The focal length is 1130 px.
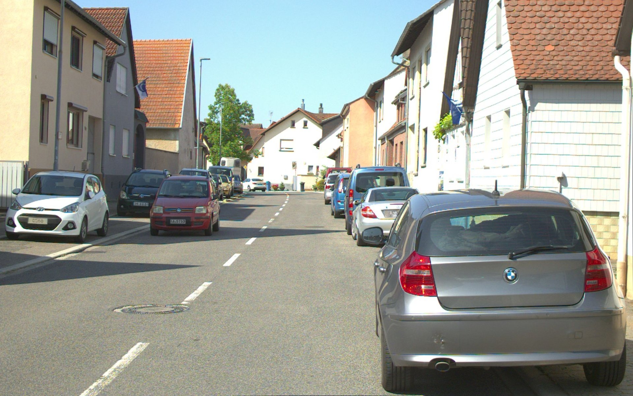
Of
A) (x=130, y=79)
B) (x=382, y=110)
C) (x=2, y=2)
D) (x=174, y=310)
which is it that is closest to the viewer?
(x=174, y=310)

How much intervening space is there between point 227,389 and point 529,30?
49.1ft

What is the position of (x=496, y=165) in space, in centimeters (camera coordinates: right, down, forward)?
(424, -66, 2628)

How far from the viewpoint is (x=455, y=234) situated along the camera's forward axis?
809 centimetres

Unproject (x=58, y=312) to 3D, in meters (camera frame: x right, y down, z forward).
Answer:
(-2.86, 1.31, 12.60)

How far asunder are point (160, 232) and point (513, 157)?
10.1 meters

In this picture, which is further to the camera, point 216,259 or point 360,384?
point 216,259

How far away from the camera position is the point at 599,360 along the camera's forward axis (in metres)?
7.36

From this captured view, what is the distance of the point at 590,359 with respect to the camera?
7.39 metres

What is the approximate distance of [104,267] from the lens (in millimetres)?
18793

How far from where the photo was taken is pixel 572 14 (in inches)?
856

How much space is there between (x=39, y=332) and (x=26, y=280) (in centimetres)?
558

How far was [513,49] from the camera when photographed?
79.2ft

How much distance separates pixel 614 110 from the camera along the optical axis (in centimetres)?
2041

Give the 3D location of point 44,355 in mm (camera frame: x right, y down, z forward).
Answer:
(-2334, 1386, 9768)

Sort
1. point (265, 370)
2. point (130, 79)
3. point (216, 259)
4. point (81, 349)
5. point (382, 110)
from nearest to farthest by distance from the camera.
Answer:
point (265, 370) → point (81, 349) → point (216, 259) → point (130, 79) → point (382, 110)

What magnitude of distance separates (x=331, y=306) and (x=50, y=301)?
11.3 feet

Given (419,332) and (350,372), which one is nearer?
(419,332)

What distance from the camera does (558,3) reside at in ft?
72.3

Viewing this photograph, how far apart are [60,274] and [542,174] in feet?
29.1

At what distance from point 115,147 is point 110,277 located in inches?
1262

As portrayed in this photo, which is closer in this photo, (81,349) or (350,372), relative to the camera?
(350,372)

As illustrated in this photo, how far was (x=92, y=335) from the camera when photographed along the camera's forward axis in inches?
431
